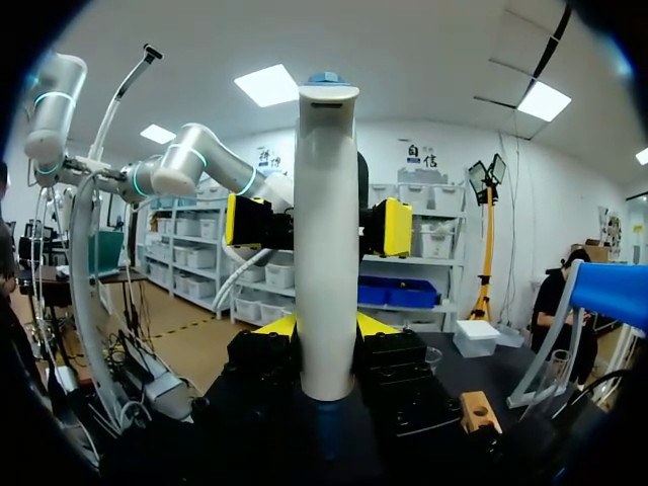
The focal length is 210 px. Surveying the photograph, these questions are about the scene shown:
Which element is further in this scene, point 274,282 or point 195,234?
point 195,234

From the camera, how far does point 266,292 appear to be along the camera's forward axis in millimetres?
2509

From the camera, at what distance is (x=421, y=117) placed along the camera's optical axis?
219.3 centimetres

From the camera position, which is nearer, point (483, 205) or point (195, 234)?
point (483, 205)

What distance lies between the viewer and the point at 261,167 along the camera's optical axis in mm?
2822

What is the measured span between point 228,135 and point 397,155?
8.753 feet

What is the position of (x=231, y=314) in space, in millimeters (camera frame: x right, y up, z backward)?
(-1134, -913, -2204)

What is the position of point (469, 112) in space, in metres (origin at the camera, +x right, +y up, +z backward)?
(1.660, 1.454, -1.796)

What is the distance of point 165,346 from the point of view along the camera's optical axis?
1286 millimetres

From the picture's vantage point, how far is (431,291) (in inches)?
62.94

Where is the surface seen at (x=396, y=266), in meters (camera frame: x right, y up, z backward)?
(0.758, -0.338, -2.286)

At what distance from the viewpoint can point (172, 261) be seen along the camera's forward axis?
262.8cm

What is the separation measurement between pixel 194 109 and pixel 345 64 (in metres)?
2.101

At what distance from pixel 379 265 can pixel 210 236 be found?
80.23 inches

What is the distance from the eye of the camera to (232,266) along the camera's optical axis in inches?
87.56

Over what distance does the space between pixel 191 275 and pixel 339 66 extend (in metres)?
3.289

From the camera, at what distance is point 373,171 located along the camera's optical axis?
237.4 centimetres

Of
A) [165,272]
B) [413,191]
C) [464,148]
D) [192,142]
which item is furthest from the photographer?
[165,272]

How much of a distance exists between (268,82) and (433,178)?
209.6 centimetres

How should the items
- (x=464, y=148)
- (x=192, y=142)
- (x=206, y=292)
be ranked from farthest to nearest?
(x=206, y=292) → (x=464, y=148) → (x=192, y=142)

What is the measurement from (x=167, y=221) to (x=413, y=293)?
11.839ft

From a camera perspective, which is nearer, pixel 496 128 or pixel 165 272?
pixel 496 128

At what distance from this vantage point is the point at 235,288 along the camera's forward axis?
2.380m
